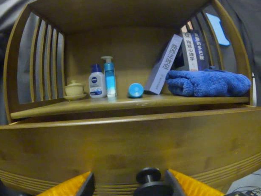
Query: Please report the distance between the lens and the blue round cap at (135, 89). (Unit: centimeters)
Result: Maybe 28.6 centimeters.
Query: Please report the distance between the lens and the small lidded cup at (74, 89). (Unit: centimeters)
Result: Maybe 46.4 centimeters.
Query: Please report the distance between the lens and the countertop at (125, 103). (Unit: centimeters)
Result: Maybe 22.3 centimeters.
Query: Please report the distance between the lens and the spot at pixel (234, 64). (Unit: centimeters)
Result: Maybe 68.7 centimeters.
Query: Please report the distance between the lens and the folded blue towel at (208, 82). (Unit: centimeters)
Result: Maybe 23.2 centimeters.
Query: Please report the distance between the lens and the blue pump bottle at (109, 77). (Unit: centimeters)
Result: Maybe 50.1 centimeters.
